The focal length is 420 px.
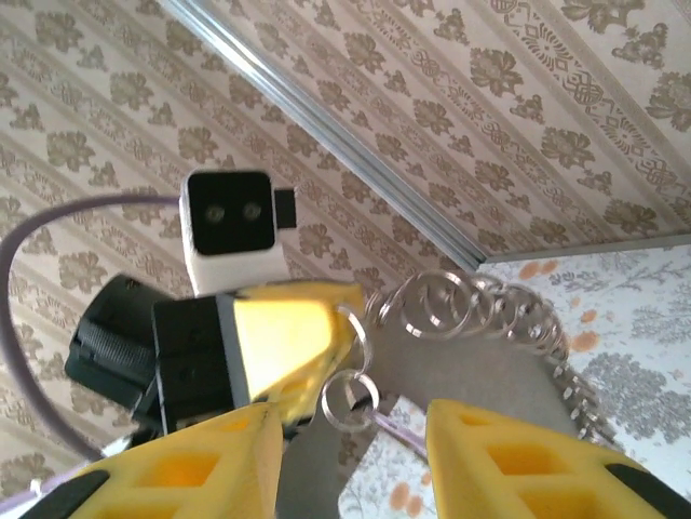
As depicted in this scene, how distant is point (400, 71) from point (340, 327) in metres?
0.546

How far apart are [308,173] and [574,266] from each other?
0.485 m

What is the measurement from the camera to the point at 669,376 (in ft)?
1.334

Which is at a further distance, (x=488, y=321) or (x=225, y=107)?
(x=225, y=107)

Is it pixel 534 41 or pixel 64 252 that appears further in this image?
pixel 64 252

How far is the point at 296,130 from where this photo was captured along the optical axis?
2.642 feet

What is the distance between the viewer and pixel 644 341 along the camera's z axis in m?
0.453

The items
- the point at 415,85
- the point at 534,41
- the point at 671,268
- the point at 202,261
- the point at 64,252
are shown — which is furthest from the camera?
the point at 64,252

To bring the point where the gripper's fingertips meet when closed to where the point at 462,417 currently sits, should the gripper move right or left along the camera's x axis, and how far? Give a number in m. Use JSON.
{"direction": "right", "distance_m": 0.021}

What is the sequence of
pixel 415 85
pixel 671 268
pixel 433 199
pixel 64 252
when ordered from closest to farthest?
1. pixel 671 268
2. pixel 415 85
3. pixel 64 252
4. pixel 433 199

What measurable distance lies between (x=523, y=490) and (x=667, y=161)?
53.9 cm

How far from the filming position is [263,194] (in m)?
0.213

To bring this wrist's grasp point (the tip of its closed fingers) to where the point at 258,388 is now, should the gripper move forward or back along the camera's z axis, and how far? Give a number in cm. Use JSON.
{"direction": "forward", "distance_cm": 4.5}

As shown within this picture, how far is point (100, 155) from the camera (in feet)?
2.265

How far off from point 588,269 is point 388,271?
367 millimetres

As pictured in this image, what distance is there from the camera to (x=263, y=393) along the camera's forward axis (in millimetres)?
138

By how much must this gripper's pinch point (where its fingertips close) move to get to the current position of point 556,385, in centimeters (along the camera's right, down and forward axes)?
(6.2, 0.3, 3.5)

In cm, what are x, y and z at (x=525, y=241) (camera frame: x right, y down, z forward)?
(32.1, -3.2, 76.4)

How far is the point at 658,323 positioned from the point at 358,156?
555 mm

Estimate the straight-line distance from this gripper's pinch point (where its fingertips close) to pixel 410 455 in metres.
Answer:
0.613

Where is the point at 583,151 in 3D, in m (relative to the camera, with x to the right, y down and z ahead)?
(0.292, -0.133, 0.520)

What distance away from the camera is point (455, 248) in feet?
2.887

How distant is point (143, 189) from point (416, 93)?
0.473 m

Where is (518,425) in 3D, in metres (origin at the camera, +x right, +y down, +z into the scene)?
(0.031, 0.030, 0.076)

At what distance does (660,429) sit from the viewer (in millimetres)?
383

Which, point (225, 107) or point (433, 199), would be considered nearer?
point (225, 107)

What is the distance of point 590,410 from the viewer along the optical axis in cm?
12.4
